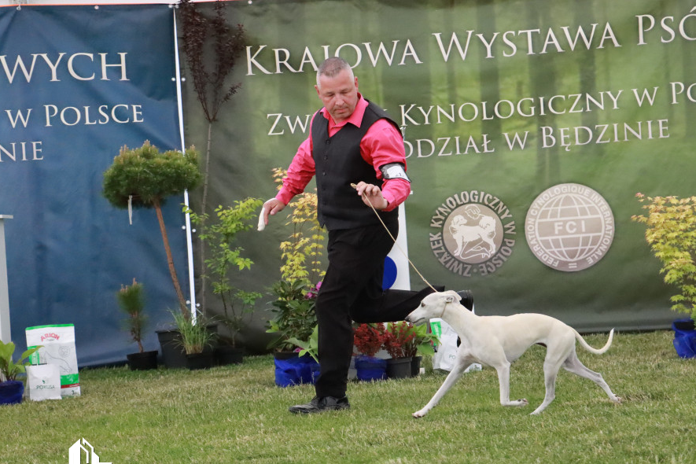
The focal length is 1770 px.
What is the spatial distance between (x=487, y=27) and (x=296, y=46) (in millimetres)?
1807

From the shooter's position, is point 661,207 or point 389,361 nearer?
point 389,361

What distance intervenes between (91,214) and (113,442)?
788cm

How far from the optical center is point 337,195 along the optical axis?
29.7 ft

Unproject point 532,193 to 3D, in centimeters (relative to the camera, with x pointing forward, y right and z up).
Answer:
(1649, 172, 35)

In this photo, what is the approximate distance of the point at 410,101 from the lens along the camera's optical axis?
16.7 m

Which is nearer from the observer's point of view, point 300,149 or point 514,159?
point 300,149

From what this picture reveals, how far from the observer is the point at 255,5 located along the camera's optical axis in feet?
54.2

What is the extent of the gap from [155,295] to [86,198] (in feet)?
3.53

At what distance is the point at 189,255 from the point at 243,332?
862mm

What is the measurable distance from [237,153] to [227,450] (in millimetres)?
9142

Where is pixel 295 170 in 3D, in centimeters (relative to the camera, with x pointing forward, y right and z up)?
(973, -29, 34)

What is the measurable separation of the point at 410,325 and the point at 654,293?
4.97 m

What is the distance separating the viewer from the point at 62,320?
1601cm

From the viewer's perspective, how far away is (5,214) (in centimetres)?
1592

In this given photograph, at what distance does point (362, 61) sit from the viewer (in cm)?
1671

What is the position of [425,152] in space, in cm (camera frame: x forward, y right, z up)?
(1664, 73, 75)

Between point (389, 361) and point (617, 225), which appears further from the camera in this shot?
point (617, 225)

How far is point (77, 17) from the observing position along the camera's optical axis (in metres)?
16.3

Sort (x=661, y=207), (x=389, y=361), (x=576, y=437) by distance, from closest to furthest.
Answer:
(x=576, y=437) → (x=389, y=361) → (x=661, y=207)

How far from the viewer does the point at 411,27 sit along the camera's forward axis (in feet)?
54.7

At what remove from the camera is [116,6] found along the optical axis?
644 inches

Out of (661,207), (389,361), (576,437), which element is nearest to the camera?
(576,437)
